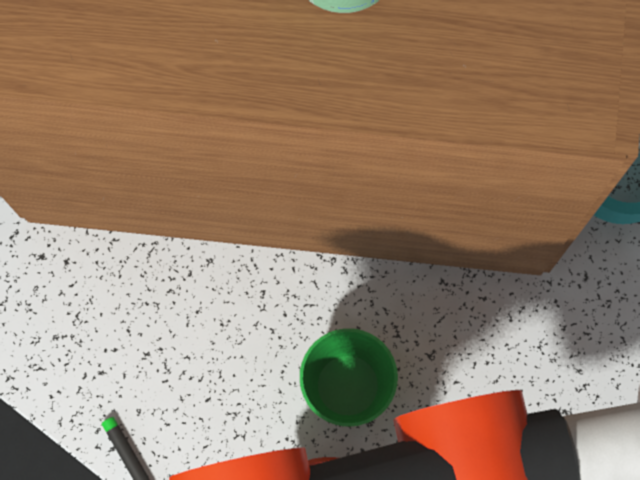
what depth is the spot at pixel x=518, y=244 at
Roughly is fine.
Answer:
1.5m.
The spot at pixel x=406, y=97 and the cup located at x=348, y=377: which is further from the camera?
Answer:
The cup located at x=348, y=377.
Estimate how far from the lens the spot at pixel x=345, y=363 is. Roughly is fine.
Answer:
1.6m.
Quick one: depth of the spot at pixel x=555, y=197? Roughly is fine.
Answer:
1.3m.
